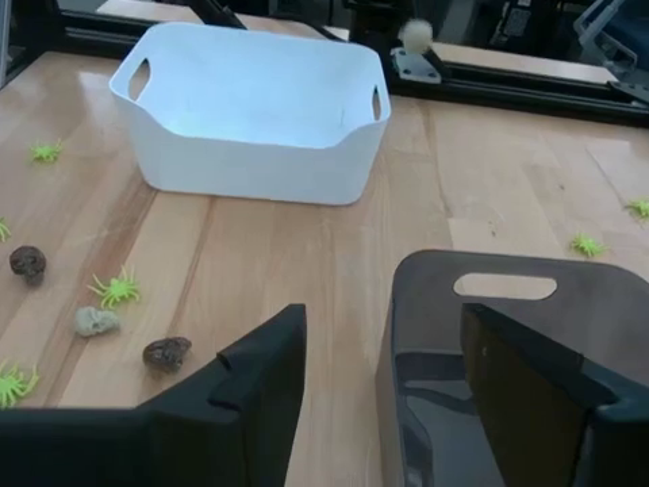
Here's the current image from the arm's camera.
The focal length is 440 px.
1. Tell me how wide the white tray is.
180 millimeters
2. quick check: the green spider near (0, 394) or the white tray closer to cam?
the green spider
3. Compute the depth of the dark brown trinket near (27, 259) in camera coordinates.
266 millimeters
